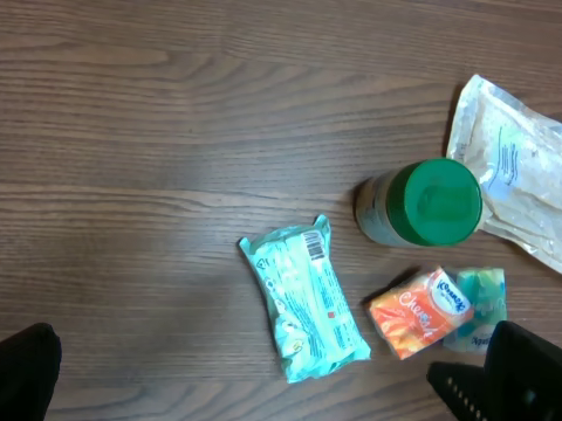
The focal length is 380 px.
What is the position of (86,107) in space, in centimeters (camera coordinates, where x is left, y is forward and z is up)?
(16.3, 30.8, 8.7)

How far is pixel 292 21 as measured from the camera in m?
0.36

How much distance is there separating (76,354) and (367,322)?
0.818 feet

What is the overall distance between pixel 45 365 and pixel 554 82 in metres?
0.52

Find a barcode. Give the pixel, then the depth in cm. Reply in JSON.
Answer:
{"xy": [316, 243], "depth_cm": 32.3}

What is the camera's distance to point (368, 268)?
35.8cm

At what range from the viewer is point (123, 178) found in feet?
1.02

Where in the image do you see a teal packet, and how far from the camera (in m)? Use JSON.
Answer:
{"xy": [307, 306], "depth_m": 0.314}

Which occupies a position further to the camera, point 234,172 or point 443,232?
point 234,172

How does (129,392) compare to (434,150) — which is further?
(434,150)

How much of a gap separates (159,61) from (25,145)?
0.13 meters

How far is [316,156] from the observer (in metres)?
0.35

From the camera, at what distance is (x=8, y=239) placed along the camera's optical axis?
0.939 feet

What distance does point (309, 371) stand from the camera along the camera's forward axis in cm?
31.1

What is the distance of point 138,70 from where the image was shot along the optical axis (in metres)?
0.32

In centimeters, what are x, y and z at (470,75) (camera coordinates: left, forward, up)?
(-19.5, 40.3, 14.0)

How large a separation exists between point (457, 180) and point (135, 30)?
0.29 meters

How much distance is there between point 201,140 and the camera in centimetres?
32.9

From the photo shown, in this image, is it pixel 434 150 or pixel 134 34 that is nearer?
pixel 134 34
